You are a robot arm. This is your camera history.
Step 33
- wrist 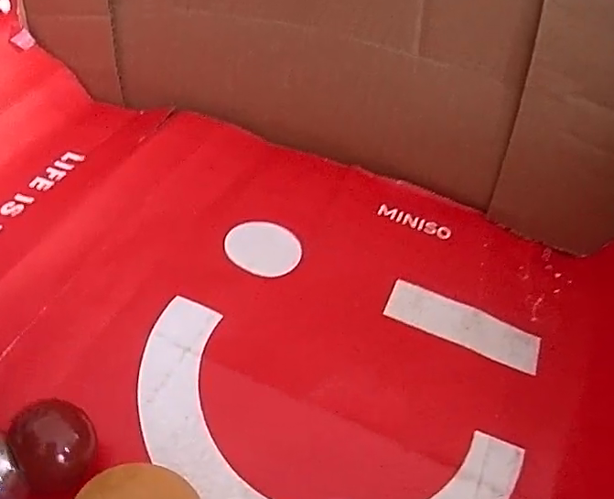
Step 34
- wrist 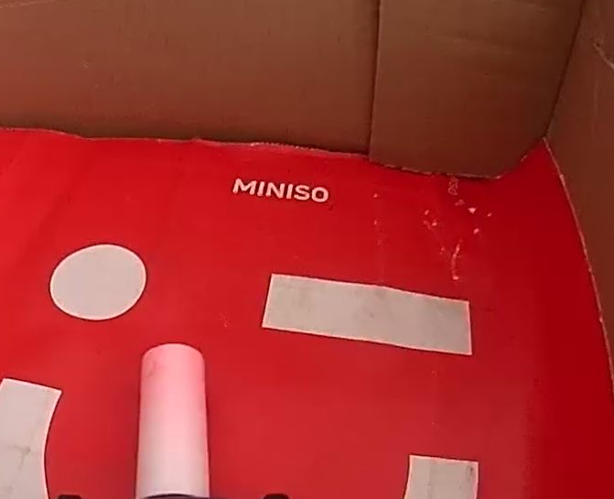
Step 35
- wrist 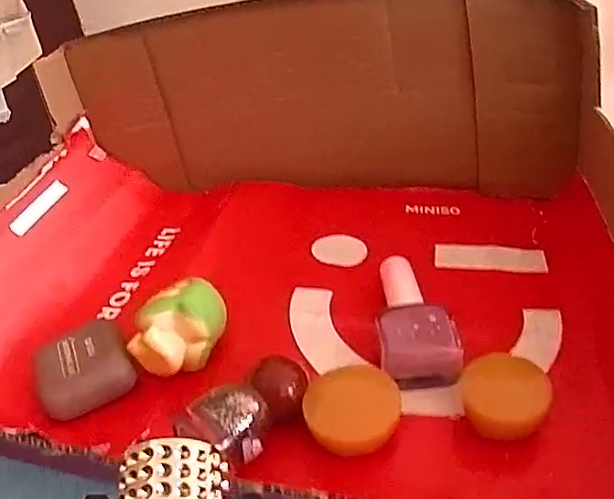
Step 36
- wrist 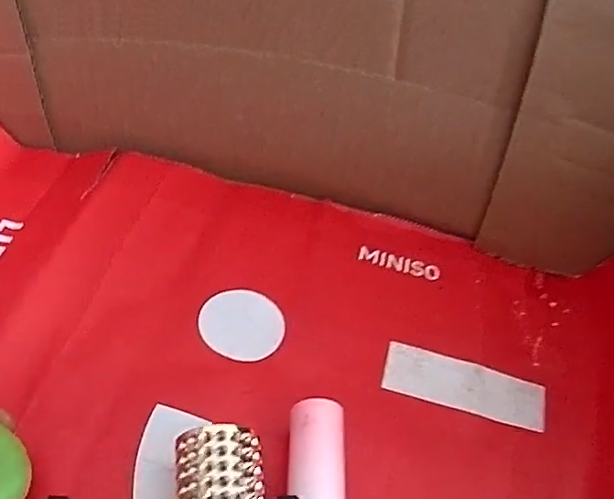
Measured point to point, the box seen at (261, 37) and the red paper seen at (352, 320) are 0.116 m apart.
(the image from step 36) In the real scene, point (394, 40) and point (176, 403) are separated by 0.153 m, point to point.
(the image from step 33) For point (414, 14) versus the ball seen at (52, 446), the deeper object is point (414, 14).
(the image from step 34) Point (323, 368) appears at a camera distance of 0.159 m.
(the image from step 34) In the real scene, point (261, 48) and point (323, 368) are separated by 0.113 m, point to point.
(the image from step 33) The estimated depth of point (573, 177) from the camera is 0.236 m.
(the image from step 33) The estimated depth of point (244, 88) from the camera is 0.283 m.
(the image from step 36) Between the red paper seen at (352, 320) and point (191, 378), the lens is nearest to point (191, 378).
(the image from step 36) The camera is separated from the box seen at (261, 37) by 0.211 m.
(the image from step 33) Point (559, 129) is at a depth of 0.227 m.
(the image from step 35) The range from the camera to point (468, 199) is 0.363 m.
